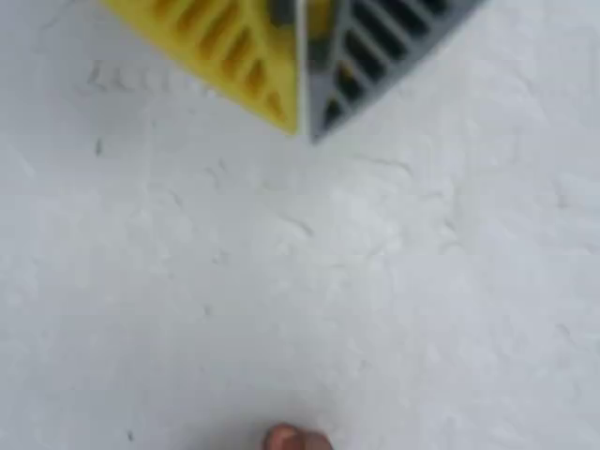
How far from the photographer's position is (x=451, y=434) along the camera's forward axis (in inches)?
5.90

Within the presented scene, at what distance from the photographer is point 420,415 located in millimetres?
152

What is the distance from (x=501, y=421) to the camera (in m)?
0.15

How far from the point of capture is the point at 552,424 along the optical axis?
154 millimetres

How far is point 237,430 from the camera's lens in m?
0.15

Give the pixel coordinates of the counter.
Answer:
(282, 300)
